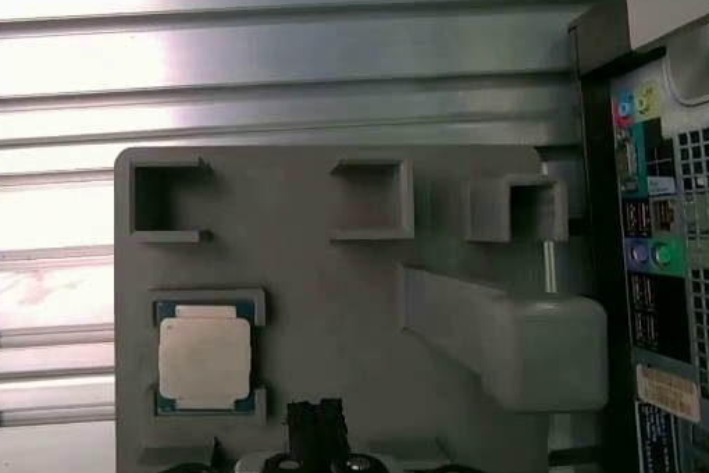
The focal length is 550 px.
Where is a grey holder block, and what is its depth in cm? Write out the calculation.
Pixel: (517, 196)
Edges: (468, 210), (566, 206)
Span in the image = √((566 - 468)² + (210 - 206)²) = 98 px
True span ≈ 4.5 cm
Depth = focal length · true span / span in the image = 550 · 4.5 / 98 = 25.3 cm
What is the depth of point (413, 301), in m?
0.256
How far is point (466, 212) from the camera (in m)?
0.278
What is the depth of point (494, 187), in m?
0.249
